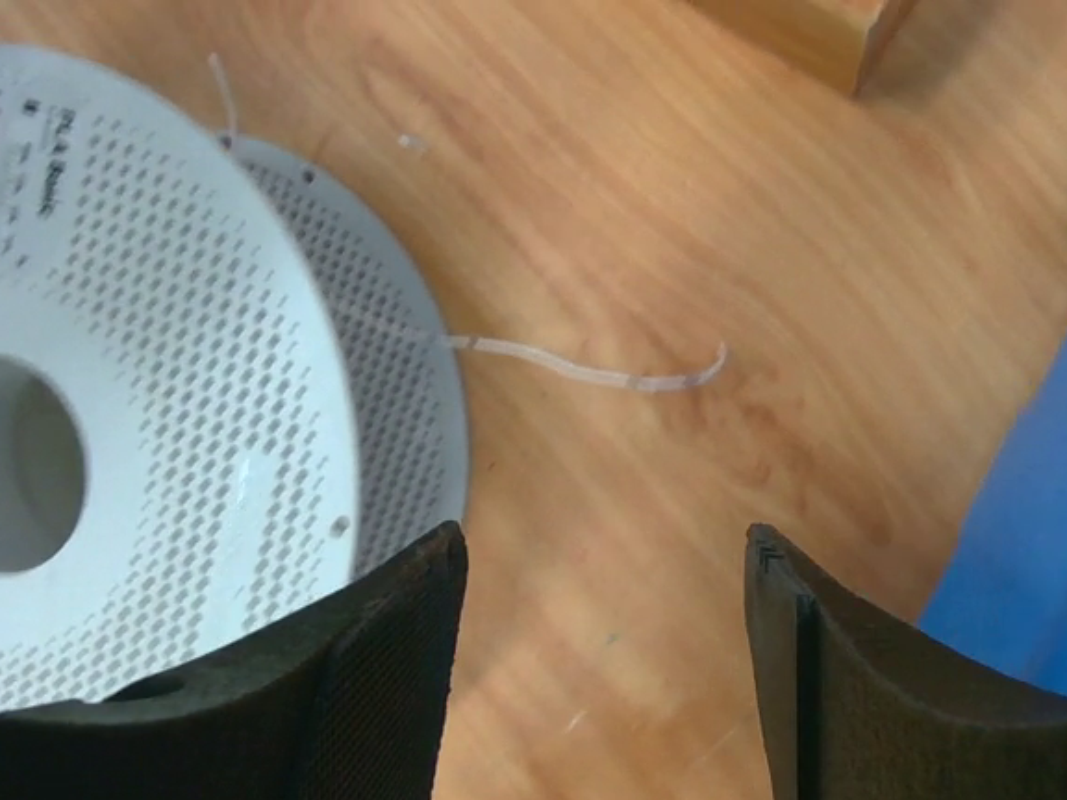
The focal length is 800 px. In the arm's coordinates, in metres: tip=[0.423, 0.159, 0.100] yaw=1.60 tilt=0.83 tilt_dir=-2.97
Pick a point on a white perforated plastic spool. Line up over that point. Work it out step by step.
White perforated plastic spool: at (82, 258)
Spot straight below the gripper: (663, 494)
Gap right in the image ~ -0.128 m
Gap up in the image ~ 0.060 m
Image right, in the arm's axes = (cos(yaw), sin(yaw)) = (cos(1.60), sin(1.60)) = (-0.029, 1.000)
Image up, in the arm's axes = (-sin(yaw), cos(yaw)) = (-1.000, -0.029)
Move = gap right * image right + gap up * image up = -0.128 * (-0.029, 1.000) + 0.060 * (-1.000, -0.029) = (-0.056, -0.130) m
New position = tip + move = (0.423, 0.159) + (-0.056, -0.130) = (0.367, 0.029) m
Distance to move = sqrt((-0.056)**2 + (-0.130)**2) = 0.142 m
Lined up before the move (within 0.02 m)? 0.142 >= 0.02, so no
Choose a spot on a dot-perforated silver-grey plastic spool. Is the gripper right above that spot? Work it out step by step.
Dot-perforated silver-grey plastic spool: at (408, 399)
Spot straight below the gripper: (663, 494)
Gap right in the image ~ -0.079 m
Gap up in the image ~ 0.027 m
Image right, in the arm's axes = (cos(yaw), sin(yaw)) = (cos(1.60), sin(1.60)) = (-0.029, 1.000)
Image up, in the arm's axes = (-sin(yaw), cos(yaw)) = (-1.000, -0.029)
Move = gap right * image right + gap up * image up = -0.079 * (-0.029, 1.000) + 0.027 * (-1.000, -0.029) = (-0.025, -0.080) m
New position = tip + move = (0.423, 0.159) + (-0.025, -0.080) = (0.398, 0.079) m
Distance to move = sqrt((-0.025)**2 + (-0.080)**2) = 0.084 m
Lined up (within 0.02 m)? 0.084 >= 0.02, so no
